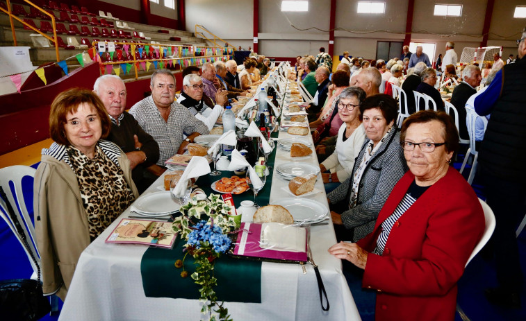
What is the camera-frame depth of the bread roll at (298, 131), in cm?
299.4
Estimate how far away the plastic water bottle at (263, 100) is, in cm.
375.2
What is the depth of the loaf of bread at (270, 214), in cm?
127.0
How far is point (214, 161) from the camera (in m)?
1.929
